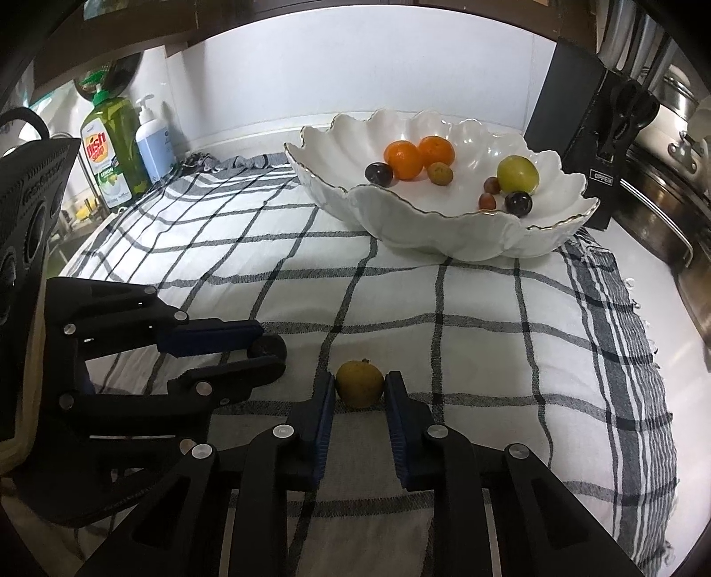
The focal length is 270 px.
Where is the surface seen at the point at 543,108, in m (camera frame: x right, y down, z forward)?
(0.234, -0.252, 0.220)

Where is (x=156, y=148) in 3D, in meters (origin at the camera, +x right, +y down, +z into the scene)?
(-0.341, -0.263, 0.307)

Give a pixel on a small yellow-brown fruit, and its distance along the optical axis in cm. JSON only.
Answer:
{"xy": [359, 384], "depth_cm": 11.7}

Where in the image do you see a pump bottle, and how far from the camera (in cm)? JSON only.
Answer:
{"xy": [150, 142], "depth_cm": 29.2}

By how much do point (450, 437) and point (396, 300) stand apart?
10.9 cm

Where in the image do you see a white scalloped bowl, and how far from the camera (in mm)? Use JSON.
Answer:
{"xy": [444, 235], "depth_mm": 146}

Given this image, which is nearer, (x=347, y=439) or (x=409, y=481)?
(x=409, y=481)

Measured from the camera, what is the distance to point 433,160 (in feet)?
0.901

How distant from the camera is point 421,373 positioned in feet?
0.457

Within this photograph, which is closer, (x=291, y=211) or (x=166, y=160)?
(x=291, y=211)

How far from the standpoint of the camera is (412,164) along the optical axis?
251 mm

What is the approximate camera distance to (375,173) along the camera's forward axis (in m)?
0.252

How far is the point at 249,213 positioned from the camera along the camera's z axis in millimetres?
260

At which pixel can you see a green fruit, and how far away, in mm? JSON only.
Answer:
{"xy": [517, 173], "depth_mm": 218}

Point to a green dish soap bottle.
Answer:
(113, 150)

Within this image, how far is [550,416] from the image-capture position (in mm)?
114

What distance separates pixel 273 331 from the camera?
160 millimetres

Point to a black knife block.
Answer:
[592, 146]

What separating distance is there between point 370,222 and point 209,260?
147 mm

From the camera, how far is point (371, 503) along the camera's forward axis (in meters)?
0.098

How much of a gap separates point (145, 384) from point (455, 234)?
0.215 metres

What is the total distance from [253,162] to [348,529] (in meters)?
0.430

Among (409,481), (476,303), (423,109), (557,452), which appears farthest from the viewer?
(423,109)
